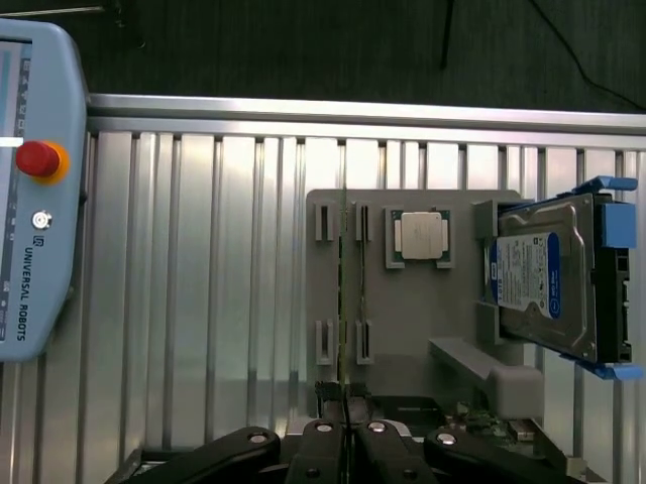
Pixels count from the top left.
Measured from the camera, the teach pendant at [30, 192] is 337 millimeters away.
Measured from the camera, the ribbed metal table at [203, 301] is 377 millimeters away.
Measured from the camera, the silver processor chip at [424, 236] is 365 millimeters away.
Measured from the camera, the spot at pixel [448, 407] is 352 millimeters away.
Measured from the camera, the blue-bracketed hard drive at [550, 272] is 272 millimeters away.
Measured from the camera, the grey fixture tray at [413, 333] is 375 millimeters away.
